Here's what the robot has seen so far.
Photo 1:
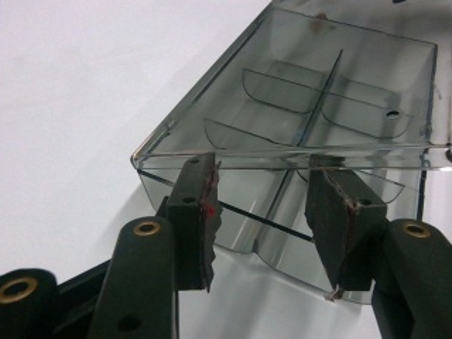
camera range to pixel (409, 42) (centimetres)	21
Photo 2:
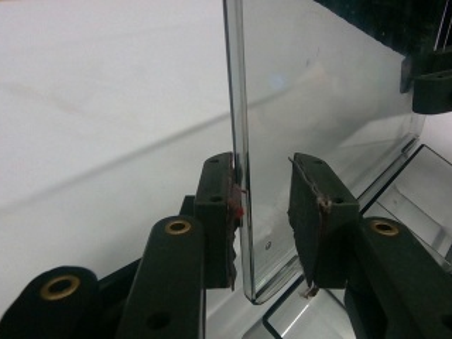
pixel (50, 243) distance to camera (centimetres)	16
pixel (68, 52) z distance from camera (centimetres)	26
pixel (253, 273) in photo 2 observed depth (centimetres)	11
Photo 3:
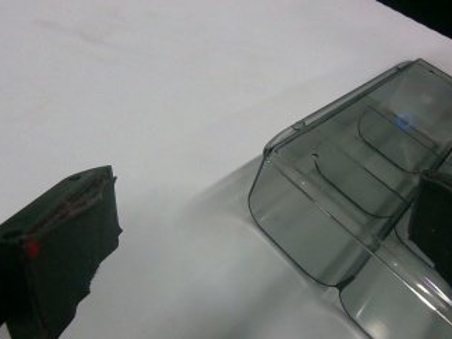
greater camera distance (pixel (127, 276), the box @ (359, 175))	box @ (359, 175)
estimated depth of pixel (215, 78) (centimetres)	24
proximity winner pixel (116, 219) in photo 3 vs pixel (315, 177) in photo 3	pixel (116, 219) in photo 3
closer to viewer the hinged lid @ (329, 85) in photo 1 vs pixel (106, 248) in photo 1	pixel (106, 248) in photo 1
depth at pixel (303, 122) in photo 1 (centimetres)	22
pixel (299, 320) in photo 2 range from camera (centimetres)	16
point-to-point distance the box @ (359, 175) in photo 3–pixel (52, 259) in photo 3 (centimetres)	19
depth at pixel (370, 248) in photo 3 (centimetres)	12
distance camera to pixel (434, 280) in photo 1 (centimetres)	6
